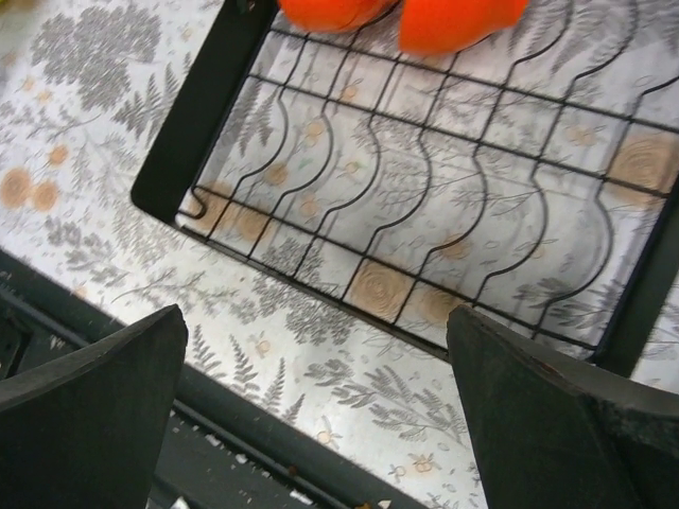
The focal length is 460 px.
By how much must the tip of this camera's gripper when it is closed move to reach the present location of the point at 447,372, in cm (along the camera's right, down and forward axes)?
(7.4, 5.3, 13.6)

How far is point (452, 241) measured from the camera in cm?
29.8

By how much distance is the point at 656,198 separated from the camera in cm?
27.1

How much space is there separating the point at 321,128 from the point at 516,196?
0.468ft

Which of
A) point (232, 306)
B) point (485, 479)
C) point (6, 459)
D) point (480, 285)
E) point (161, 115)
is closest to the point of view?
point (6, 459)

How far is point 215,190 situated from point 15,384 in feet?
0.923

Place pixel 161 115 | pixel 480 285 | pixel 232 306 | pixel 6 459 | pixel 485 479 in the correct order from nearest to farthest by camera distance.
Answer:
1. pixel 6 459
2. pixel 485 479
3. pixel 480 285
4. pixel 232 306
5. pixel 161 115

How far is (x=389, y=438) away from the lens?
0.942 ft

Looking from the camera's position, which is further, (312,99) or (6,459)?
(312,99)

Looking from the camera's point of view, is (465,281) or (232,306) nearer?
(465,281)

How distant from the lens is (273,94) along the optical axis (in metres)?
0.353

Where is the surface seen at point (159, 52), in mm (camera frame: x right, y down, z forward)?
(-157, -176, 392)

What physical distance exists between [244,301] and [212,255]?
45 mm

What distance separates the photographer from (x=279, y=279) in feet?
1.066

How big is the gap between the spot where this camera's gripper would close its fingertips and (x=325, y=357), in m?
0.166

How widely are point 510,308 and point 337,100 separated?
7.38 inches

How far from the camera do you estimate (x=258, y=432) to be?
315 millimetres

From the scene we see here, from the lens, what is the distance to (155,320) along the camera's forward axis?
124 mm

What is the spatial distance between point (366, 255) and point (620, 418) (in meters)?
0.246

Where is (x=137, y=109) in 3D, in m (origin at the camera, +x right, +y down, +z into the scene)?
(-0.175, -0.125, 0.388)

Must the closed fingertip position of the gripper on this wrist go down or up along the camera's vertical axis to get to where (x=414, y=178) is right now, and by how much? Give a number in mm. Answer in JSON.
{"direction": "up", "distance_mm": 71}

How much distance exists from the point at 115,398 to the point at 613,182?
11.37 inches

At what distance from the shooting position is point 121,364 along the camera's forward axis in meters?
0.100

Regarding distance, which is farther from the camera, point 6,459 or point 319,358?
point 319,358

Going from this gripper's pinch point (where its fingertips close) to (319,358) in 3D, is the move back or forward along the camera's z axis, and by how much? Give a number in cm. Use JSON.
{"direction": "forward", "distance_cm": 15.9}

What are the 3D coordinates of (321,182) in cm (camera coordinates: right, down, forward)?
(-1.3, -5.1, 33.0)

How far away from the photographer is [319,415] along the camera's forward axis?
301 millimetres
